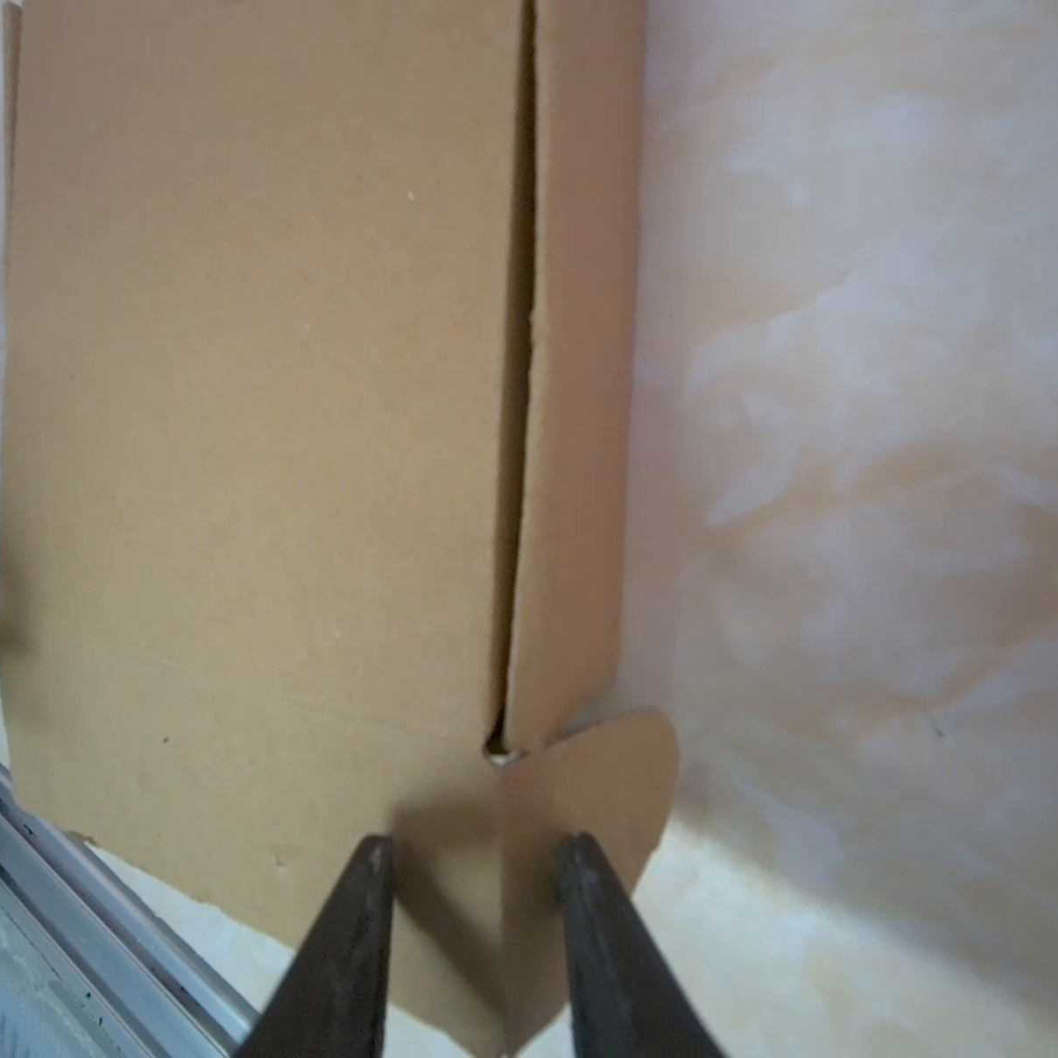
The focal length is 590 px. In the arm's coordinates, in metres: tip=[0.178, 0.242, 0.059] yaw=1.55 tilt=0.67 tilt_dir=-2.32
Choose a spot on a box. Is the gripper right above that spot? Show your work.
Box: at (321, 248)
Where the gripper would land: (465, 870)
Error right in the image ≈ -0.026 m
Error up in the image ≈ 0.095 m
Image right, in the arm's axes = (cos(yaw), sin(yaw)) = (cos(1.55), sin(1.55)) = (0.021, 1.000)
Image up, in the arm's axes = (-sin(yaw), cos(yaw)) = (-1.000, 0.021)
Move = error right × image right + error up × image up = -0.026 × (0.021, 1.000) + 0.095 × (-1.000, 0.021) = (-0.096, -0.024) m
Target = tip + move = (0.178, 0.242) + (-0.096, -0.024) = (0.082, 0.218) m
Distance to move = √((-0.096)² + (-0.024)²) = 0.099 m
Lined up (within 0.02 m)? 0.099 ≥ 0.02, so no
